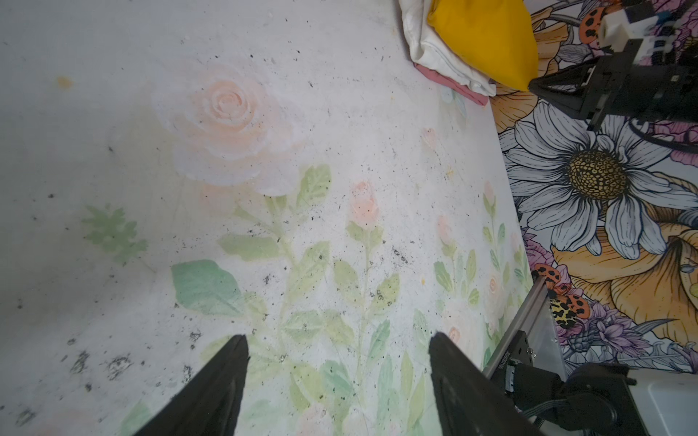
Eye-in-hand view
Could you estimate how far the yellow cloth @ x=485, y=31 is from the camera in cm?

34.8 cm

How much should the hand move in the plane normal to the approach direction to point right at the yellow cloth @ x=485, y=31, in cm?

Right 21.3 cm, then up 14.5 cm

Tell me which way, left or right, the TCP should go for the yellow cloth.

Right

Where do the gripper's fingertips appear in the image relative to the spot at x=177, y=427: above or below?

Above

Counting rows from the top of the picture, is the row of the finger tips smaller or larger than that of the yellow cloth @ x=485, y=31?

Larger

